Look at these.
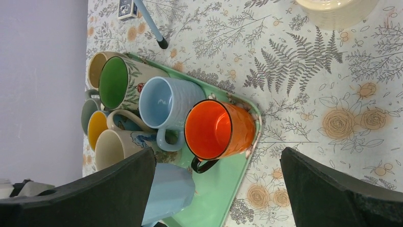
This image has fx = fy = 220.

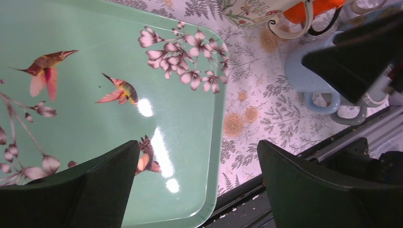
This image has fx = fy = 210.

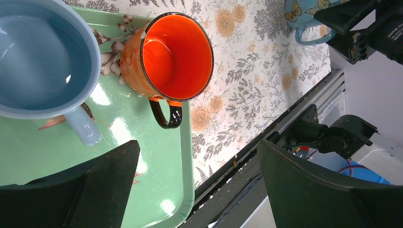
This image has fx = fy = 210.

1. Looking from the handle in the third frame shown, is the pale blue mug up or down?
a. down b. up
b. up
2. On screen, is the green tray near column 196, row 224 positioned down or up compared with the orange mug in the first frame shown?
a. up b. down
b. down
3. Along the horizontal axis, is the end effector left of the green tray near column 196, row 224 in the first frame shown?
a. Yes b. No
b. No
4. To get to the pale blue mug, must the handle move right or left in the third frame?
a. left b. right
b. right
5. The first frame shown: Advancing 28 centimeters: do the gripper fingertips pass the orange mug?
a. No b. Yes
b. Yes
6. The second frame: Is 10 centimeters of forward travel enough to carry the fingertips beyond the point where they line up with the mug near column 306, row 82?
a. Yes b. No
b. No
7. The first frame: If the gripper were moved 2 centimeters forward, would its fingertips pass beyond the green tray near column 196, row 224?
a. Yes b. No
b. No
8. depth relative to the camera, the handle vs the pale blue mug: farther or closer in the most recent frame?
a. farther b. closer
b. closer
